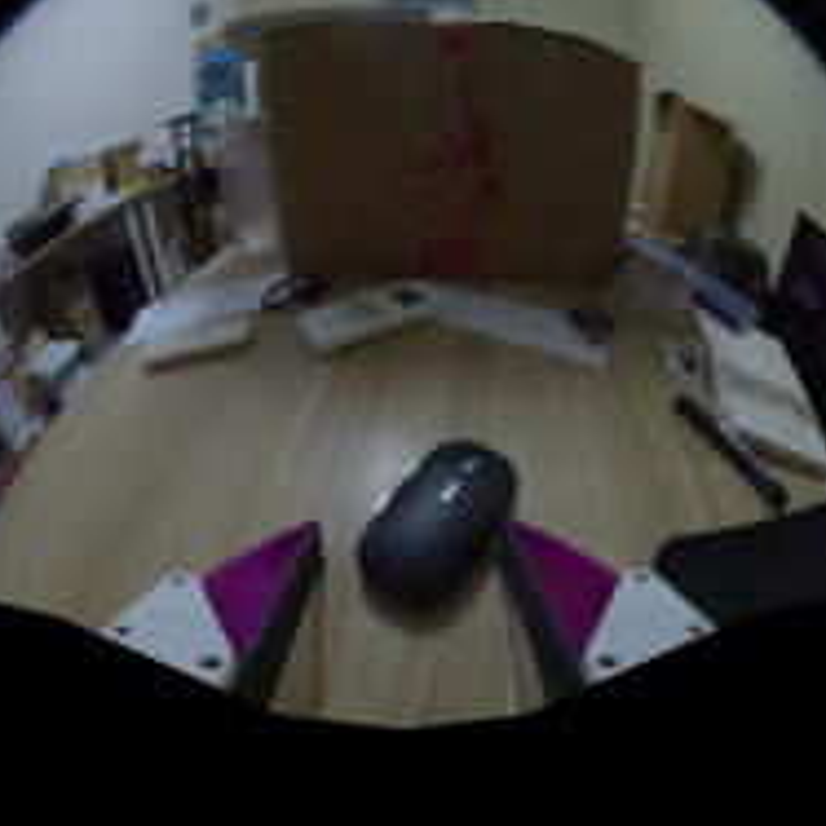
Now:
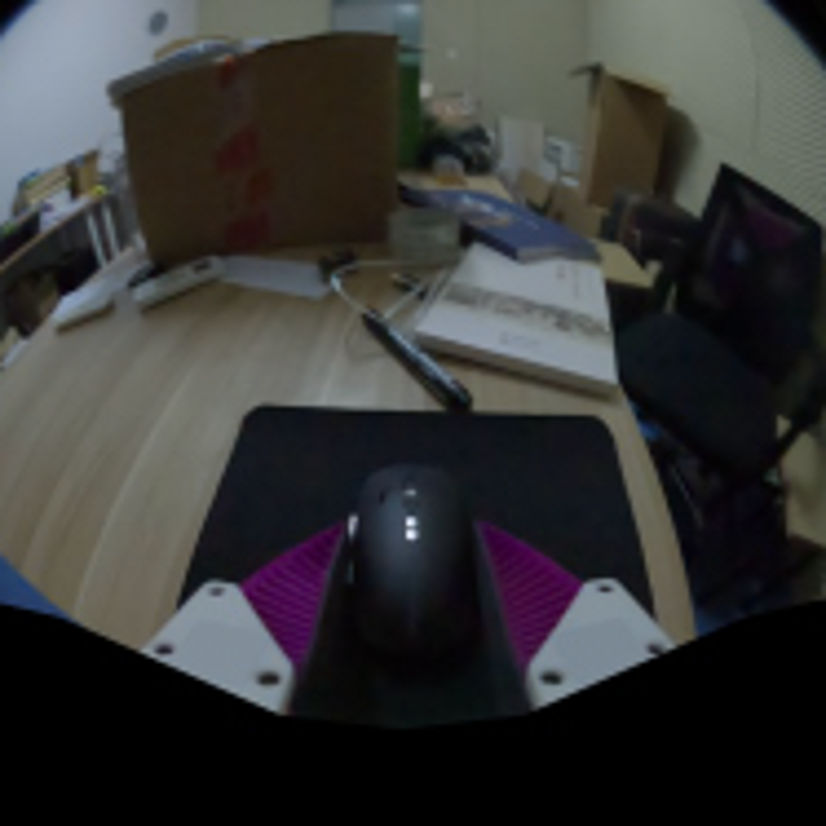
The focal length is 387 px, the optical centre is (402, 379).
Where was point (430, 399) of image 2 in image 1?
[762, 502]
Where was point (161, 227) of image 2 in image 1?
[317, 230]
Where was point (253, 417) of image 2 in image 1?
[667, 556]
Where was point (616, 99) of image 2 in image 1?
[690, 128]
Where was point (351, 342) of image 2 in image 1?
[679, 436]
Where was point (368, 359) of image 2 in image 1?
[704, 459]
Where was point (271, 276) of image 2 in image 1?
[516, 325]
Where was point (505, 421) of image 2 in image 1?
[804, 513]
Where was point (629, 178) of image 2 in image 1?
[699, 209]
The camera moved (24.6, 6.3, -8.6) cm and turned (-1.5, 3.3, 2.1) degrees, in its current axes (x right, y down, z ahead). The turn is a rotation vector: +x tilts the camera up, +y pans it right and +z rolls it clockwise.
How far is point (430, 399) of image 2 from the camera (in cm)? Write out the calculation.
Match in image 1: (762, 502)
Lens distortion: too large to triangulate
Estimated depth ≈ 28.4 cm
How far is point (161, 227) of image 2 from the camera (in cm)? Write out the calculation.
Match in image 1: (317, 230)
Lens distortion: too large to triangulate
Estimated depth ≈ 47.1 cm
